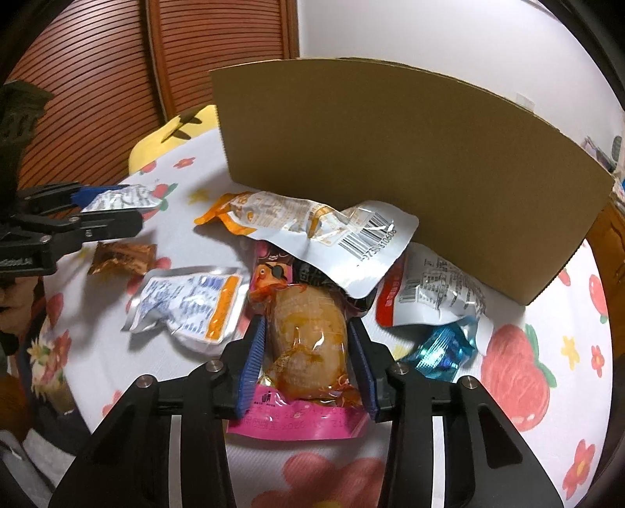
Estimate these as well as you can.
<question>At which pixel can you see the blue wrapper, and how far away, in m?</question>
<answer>[441, 352], 0.10 m</answer>
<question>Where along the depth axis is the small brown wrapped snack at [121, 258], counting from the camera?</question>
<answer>0.15 m.</answer>
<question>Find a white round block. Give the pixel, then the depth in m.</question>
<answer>The camera can't see the white round block from here.</answer>
